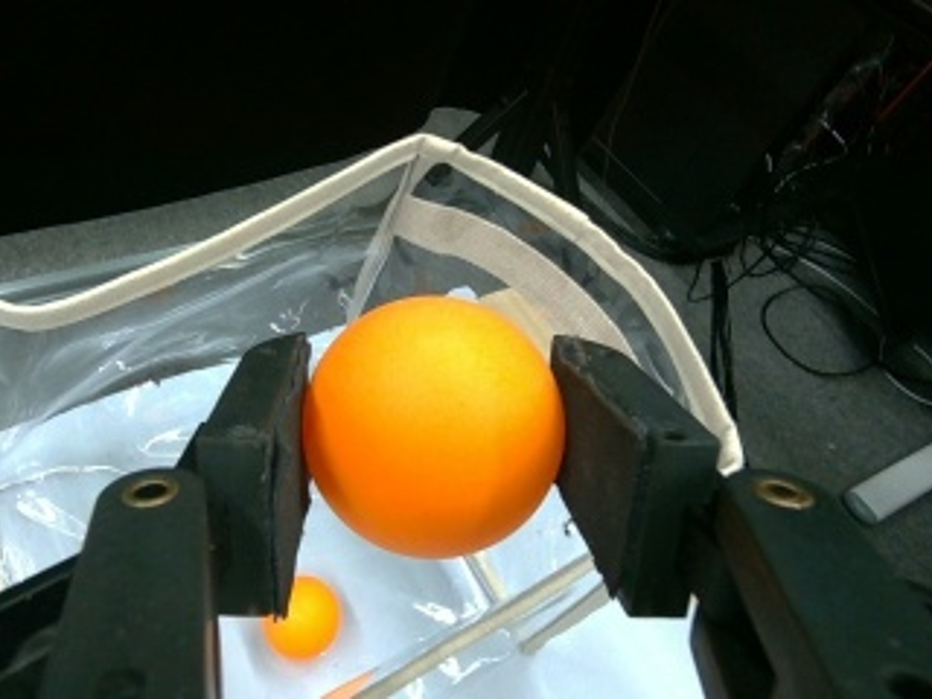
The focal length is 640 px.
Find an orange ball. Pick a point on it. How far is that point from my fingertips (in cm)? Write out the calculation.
Where the fingertips would meet: pixel (427, 385), depth ≈ 11.2 cm
Orange ball: pixel (298, 633), depth ≈ 30.9 cm
Ahead = object depth - fingertip depth = 30.9 - 11.2 = 19.7 cm
Right of the fingertips ≈ -4.8 cm
Down from the fingertips ≈ 13.3 cm
Distance = sqrt(ahead^2 + right^2 + down^2) = sqrt(19.7^2 + (-4.8)^2 + 13.3^2) = 24.2 cm
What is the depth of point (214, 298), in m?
0.28
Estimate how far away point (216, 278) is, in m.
0.26
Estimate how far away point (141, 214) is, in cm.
127.8
